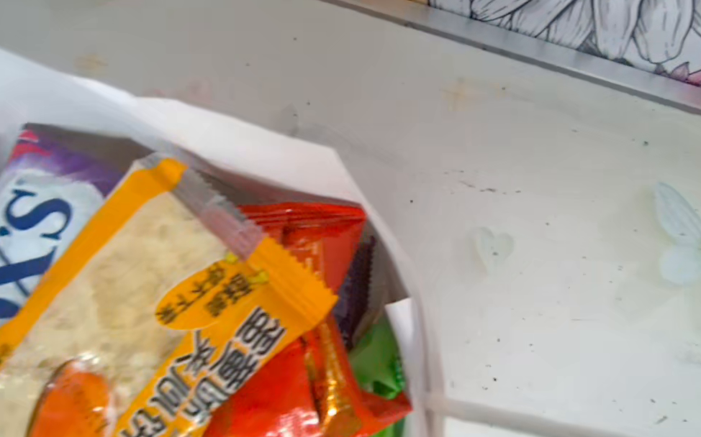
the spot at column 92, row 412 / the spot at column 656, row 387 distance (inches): 14.6
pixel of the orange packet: column 132, row 347
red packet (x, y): column 273, row 420
